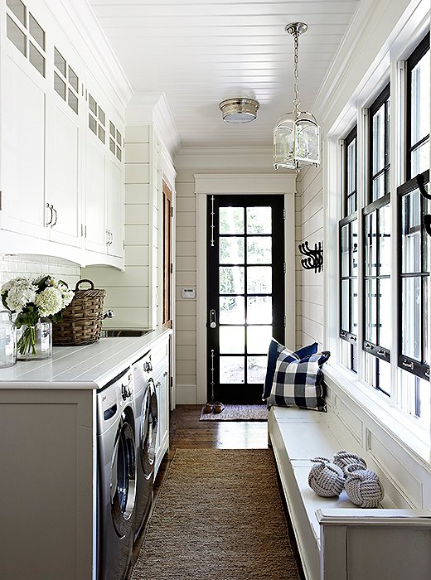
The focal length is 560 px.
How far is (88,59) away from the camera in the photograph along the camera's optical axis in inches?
121

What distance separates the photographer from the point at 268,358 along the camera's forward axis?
13.2 ft

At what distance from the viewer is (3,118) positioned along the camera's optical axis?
6.23 feet

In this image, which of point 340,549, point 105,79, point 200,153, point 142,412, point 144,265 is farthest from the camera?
point 200,153

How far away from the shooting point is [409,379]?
2.41 metres

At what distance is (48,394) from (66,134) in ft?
4.33

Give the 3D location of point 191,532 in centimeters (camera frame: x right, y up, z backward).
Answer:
(-12, -124, -286)

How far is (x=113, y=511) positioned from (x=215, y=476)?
63.5 inches

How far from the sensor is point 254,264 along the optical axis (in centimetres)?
579

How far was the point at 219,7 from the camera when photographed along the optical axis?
2.72 metres

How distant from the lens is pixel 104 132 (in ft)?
11.4

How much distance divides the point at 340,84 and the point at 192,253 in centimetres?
272

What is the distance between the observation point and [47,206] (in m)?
2.37

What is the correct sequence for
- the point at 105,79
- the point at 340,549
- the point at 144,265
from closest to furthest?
the point at 340,549, the point at 105,79, the point at 144,265

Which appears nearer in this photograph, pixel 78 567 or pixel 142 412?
pixel 78 567

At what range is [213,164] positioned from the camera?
5.78 metres

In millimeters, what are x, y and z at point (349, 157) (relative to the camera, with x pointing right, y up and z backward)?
(909, 898, -3799)

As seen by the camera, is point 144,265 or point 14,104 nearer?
point 14,104

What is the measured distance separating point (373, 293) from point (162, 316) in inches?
85.8

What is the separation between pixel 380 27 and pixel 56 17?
4.73ft

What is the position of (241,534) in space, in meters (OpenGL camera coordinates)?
(0.13, -1.24, -2.82)

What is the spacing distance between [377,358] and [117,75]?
238 cm

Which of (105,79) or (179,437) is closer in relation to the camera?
(105,79)
